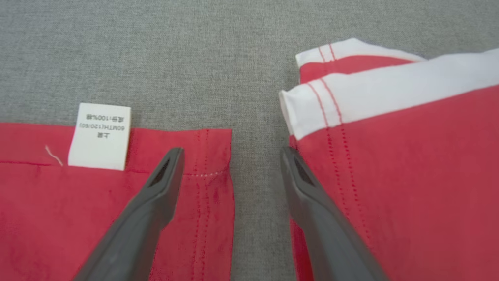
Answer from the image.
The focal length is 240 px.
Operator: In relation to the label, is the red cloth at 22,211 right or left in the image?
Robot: left
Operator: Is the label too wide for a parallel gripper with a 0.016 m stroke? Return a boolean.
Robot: true
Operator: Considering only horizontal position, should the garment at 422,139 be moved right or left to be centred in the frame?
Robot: left
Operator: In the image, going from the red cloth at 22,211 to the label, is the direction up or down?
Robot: up
